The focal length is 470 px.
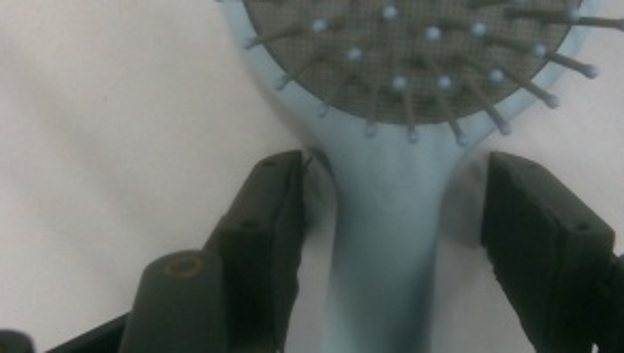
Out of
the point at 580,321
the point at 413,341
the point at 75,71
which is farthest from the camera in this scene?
the point at 75,71

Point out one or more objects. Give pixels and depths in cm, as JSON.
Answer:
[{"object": "light blue hairbrush", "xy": [404, 35], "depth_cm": 7.4}]

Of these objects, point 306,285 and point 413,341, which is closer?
point 413,341

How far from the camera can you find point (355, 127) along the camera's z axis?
0.264ft

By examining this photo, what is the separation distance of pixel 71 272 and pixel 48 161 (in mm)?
28

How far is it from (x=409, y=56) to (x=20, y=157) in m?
0.096

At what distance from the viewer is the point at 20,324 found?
0.417 ft

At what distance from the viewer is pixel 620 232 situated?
10.5 centimetres

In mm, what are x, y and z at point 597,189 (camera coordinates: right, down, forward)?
(67, 3, 103)

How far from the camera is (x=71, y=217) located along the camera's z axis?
0.119 m

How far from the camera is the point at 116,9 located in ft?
0.351

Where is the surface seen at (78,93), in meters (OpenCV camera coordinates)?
(-0.054, -0.020, 0.112)

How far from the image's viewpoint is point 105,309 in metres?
0.124

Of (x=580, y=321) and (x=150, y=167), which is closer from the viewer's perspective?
(x=580, y=321)

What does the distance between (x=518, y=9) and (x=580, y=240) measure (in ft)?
0.121

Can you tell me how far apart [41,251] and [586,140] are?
13.4cm

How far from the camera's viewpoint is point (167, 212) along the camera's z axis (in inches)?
4.58

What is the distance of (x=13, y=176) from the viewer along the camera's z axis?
11.8cm
